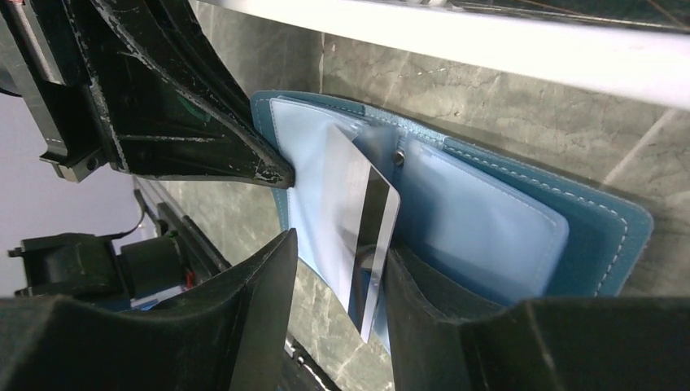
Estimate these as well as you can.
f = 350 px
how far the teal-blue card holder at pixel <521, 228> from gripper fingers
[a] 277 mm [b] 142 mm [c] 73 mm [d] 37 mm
[c] 73 mm
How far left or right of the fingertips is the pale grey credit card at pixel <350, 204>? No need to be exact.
5 mm to the right
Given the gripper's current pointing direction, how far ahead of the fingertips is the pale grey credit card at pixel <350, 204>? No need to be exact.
8 mm
